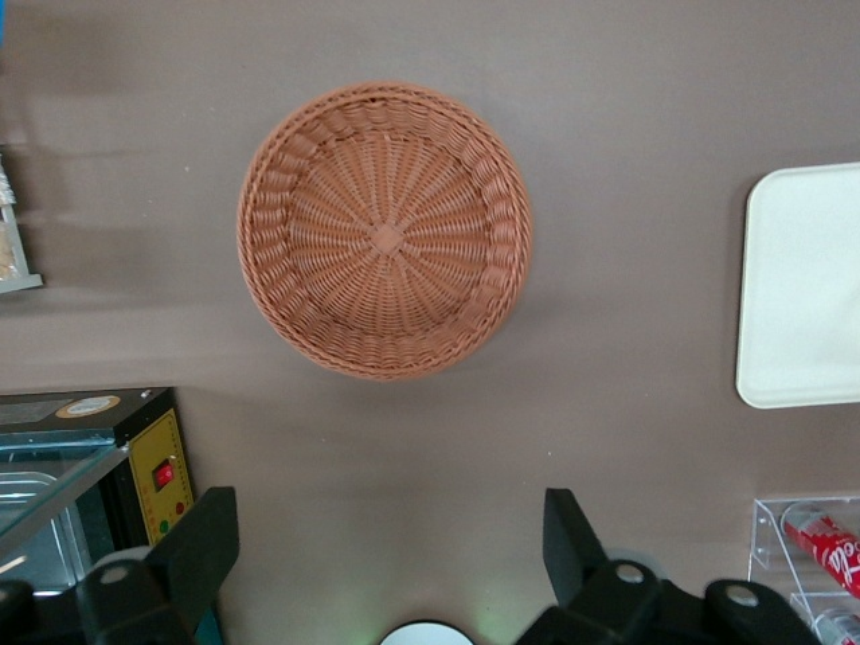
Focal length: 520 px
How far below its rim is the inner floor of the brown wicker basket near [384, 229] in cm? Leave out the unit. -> 4.5
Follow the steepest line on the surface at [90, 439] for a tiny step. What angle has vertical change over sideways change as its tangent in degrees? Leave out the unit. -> 14
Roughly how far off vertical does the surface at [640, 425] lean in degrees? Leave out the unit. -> 90
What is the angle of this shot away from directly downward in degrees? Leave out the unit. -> 14
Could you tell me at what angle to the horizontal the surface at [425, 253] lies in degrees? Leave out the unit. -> 1
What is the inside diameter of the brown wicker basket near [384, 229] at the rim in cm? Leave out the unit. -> 27.6
